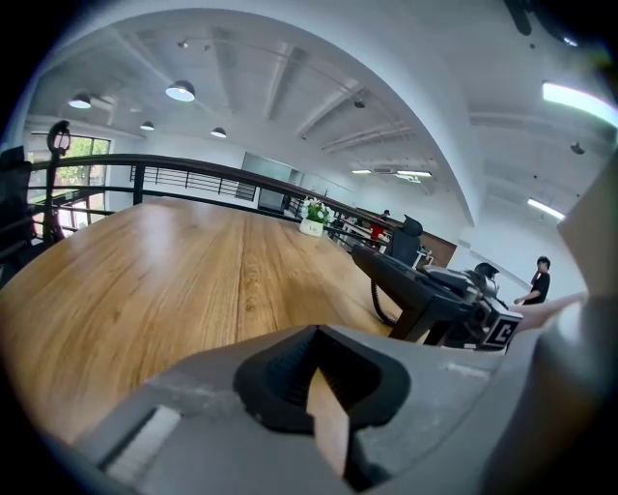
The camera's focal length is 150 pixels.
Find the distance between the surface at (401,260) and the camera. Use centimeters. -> 130.6 centimeters
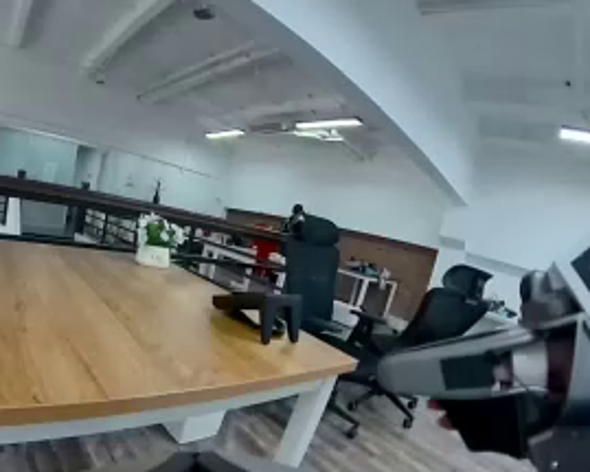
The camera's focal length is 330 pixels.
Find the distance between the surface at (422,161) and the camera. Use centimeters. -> 382.3 centimeters
